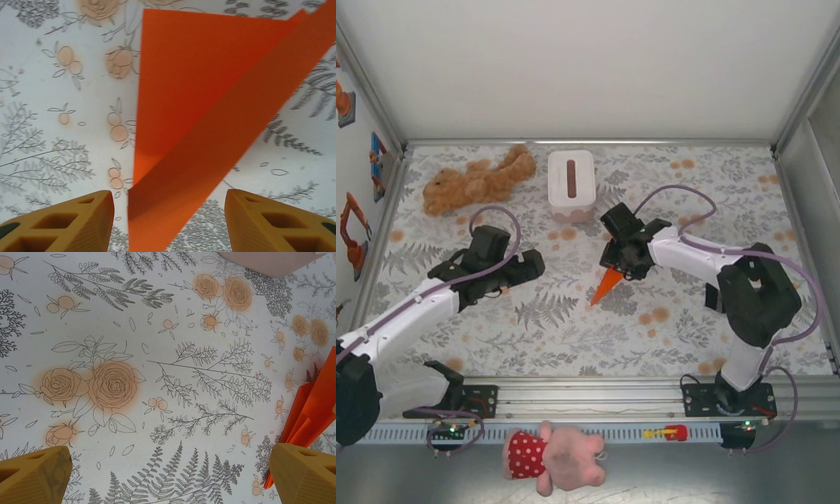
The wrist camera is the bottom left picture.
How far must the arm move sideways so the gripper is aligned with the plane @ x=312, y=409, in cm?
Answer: right 16.9 cm
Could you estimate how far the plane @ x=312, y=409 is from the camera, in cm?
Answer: 24.1 cm
